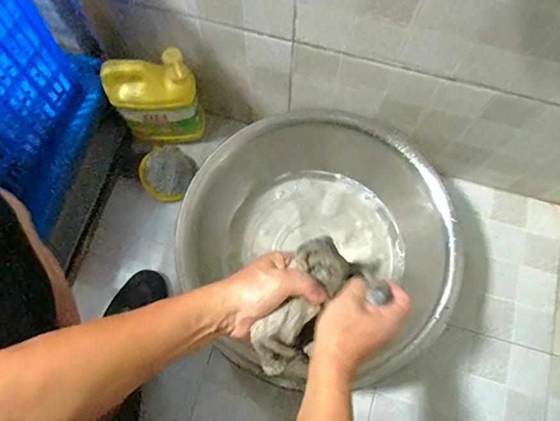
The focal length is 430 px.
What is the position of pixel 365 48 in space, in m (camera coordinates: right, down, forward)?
(0.122, -0.230, 0.606)

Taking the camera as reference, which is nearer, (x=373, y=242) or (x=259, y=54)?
(x=259, y=54)

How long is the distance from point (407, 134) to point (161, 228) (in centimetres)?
49.7

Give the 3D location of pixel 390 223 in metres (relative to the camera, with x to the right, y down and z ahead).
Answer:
(0.215, 0.024, 0.827)

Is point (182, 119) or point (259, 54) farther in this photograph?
point (182, 119)

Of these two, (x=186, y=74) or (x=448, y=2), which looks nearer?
(x=448, y=2)

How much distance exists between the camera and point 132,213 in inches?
32.81

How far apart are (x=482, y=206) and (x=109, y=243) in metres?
0.736

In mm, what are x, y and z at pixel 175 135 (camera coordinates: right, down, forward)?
(-208, -149, 852)

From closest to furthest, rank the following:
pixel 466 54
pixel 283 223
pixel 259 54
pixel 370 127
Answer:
1. pixel 466 54
2. pixel 259 54
3. pixel 370 127
4. pixel 283 223

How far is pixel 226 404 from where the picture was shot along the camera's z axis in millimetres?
753

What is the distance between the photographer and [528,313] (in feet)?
2.718

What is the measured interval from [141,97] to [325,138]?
0.337 m

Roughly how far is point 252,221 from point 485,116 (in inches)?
17.70

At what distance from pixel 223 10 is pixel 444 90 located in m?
0.346

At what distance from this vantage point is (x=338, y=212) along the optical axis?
2.774 feet

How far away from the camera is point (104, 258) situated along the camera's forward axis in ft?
2.662

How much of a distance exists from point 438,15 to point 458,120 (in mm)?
227

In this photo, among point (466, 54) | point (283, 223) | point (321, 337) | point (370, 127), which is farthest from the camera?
point (283, 223)

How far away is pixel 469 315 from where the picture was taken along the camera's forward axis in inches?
32.32

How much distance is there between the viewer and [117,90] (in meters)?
0.716

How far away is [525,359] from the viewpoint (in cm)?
78.2

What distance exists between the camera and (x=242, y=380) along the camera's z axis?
2.512 ft
